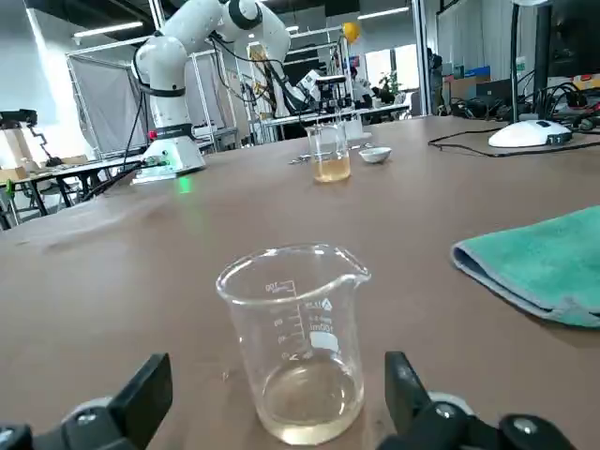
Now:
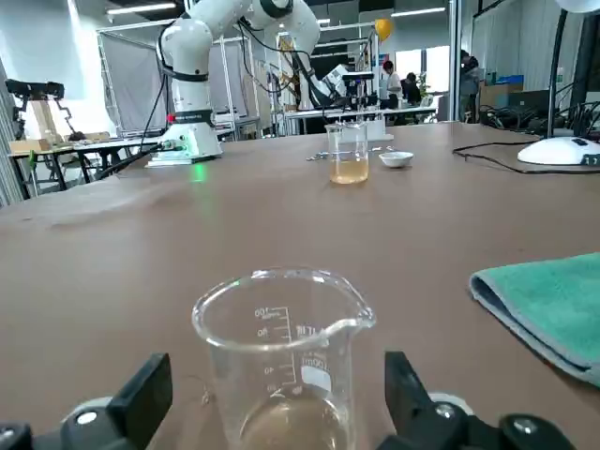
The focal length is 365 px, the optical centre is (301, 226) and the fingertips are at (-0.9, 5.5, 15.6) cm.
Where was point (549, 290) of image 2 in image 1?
[521, 251]
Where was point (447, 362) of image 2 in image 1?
[437, 321]
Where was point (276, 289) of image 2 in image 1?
[283, 265]
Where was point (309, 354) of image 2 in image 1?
[316, 319]
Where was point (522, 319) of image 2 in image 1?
[499, 278]
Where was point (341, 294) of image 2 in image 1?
[340, 261]
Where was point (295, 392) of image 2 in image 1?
[306, 356]
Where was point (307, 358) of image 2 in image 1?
[315, 324]
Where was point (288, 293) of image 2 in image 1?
[293, 268]
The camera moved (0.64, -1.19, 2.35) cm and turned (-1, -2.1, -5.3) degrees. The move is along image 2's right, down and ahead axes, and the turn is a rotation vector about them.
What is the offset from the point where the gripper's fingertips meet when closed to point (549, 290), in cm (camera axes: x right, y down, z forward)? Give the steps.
Same point in image 1: (521, 251)
Lens distortion: small
Corrected for the turn = (521, 251) rotated by (1, 2.1, 5.3) degrees = (536, 266)
Parallax in y = 266 - 290 = -24 px
Pixels from centre = 266 - 226 = 40 px
Depth = (focal length * move down - pixels from centre * move ahead) / parallax = (365 * (-1.19) - 40 * 2.35) / (-24) = (-434.35 - 94) / (-24) = -528.35 / (-24) = 22.0 cm
Right of the camera ≈ 15.2 cm
Down from the camera ≈ 3.9 cm
From the fingertips = (right, down, depth) - fingertips = (15.2, 3.9, 22.0) - (-0.9, 5.5, 15.6) = (16.1, -1.6, 6.4) cm
Between the fingers? no
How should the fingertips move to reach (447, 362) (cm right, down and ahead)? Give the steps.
Same point in image 1: (437, 321)
Lens distortion: small
Corrected for the turn = (437, 321) rotated by (1, 2.1, 5.3) degrees = (443, 328)
Parallax in y = 328 - 362 = -34 px
Pixels from centre = 328 - 226 = 102 px
Depth = (focal length * move down - pixels from centre * move ahead) / parallax = (365 * (-1.19) - 102 * 2.35) / (-34) = (-434.35 - 239.7) / (-34) = -674.05 / (-34) = 19.8 cm
Right of the camera = (x - centre x) * depth / focal length = (447 - 301) * 19.8 / 365 = 7.9 cm
Down from the camera = (y - centre y) * depth / focal length = (362 - 226) * 19.8 / 365 = 7.4 cm
From the fingertips = (right, down, depth) - fingertips = (7.9, 7.4, 19.8) - (-0.9, 5.5, 15.6) = (8.8, 1.9, 4.2) cm
Between the fingers? no
